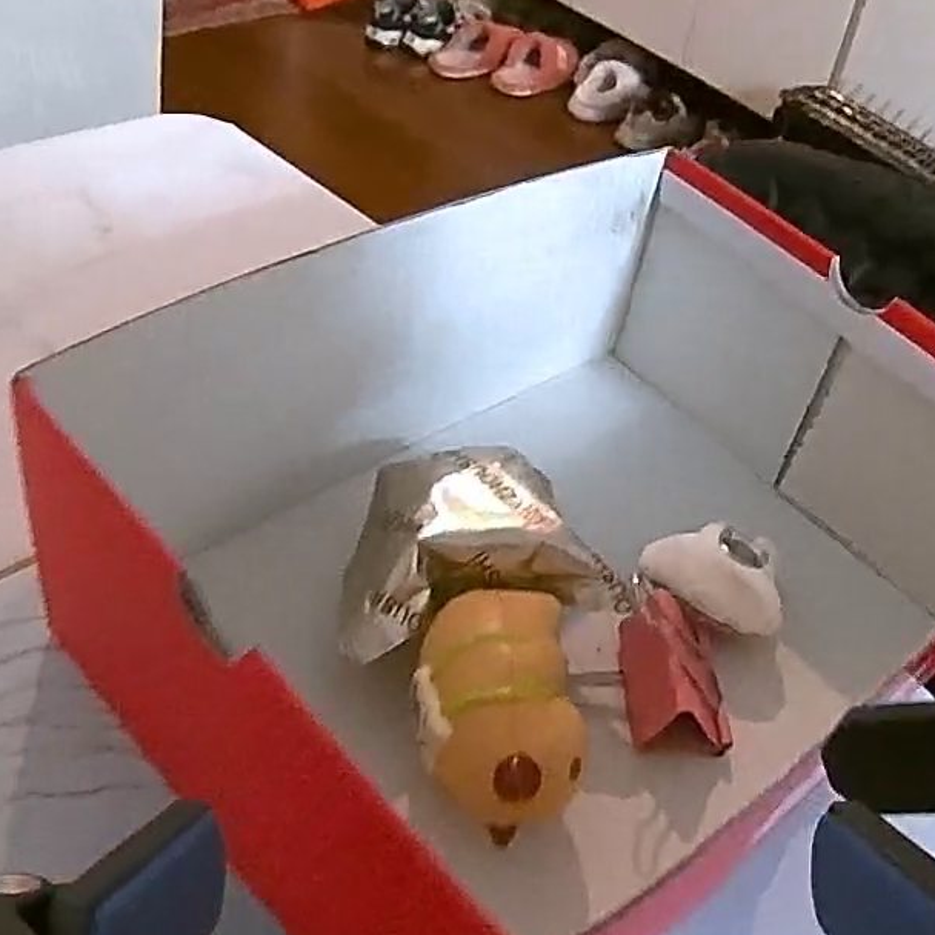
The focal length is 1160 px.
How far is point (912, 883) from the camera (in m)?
0.10
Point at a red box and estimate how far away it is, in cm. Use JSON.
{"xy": [622, 322], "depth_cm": 48.7}
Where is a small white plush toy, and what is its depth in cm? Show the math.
Pixel: (715, 571)
Opposite edges: (647, 546), (779, 598)
Span in pixels = √((779 − 647)² + (598 − 546)²) = 142 px
Physical span ≈ 4.9 cm
Distance = focal length × physical span / span in pixels = 1160 × 4.9 / 142 = 40.0 cm
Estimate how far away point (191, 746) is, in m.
0.29
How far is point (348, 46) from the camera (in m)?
2.30
